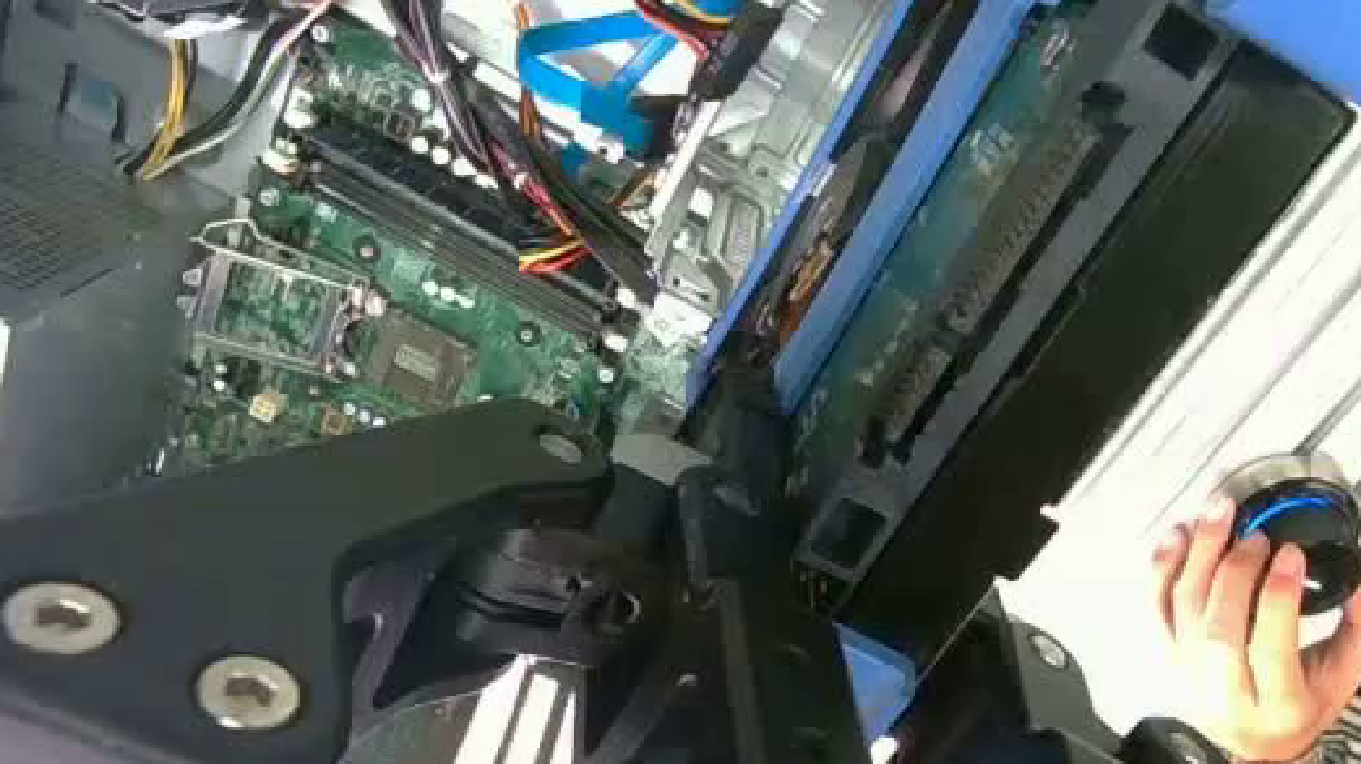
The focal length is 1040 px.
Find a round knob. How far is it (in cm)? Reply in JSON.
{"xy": [1294, 499], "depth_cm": 48.9}
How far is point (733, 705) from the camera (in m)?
0.08
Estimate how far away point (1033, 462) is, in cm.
10.7
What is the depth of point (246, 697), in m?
0.07
